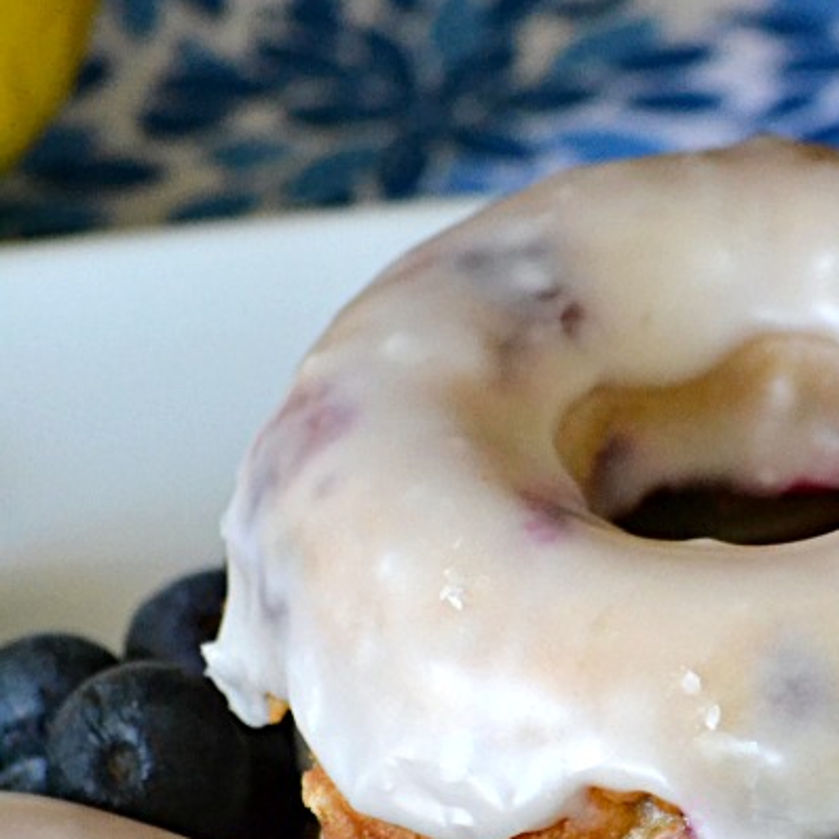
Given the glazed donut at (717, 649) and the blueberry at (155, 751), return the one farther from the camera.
the blueberry
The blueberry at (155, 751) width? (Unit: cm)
1.6 centimeters
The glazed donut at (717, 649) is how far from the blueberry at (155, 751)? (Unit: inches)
2.5 inches
